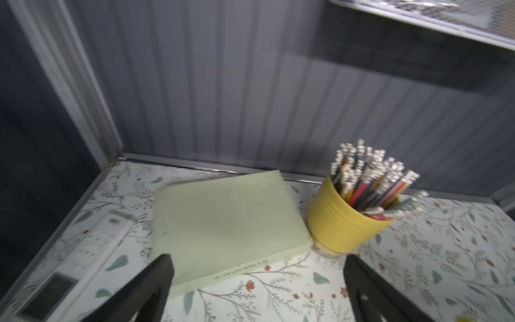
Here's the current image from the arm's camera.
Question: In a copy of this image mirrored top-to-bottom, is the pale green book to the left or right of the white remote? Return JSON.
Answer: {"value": "right"}

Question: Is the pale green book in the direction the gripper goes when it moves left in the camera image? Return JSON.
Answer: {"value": "yes"}

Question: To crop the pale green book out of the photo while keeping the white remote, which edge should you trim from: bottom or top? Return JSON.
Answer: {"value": "top"}

